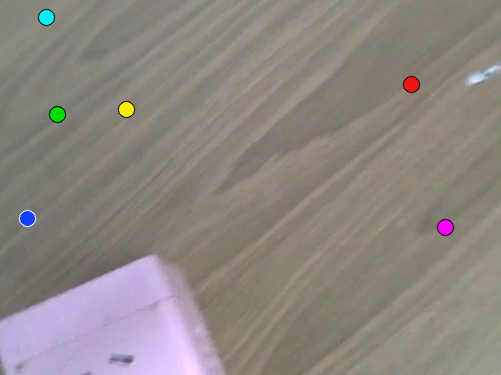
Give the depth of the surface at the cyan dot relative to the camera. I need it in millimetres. 290 mm
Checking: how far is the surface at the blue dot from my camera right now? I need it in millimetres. 266 mm
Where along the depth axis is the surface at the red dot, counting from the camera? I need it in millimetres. 271 mm
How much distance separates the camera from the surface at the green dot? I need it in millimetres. 277 mm
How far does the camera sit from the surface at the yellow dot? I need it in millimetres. 276 mm
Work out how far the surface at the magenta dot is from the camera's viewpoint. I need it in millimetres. 254 mm
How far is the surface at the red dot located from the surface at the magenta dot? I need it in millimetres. 67 mm
